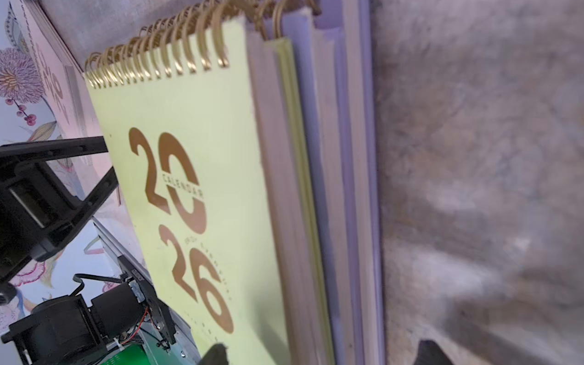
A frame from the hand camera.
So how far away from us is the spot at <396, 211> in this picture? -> 0.099 m
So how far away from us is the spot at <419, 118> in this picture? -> 0.084 m
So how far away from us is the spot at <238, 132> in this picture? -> 0.077 m
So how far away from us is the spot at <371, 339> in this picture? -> 0.112 m
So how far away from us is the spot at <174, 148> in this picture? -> 0.110 m
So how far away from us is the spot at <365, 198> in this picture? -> 0.093 m
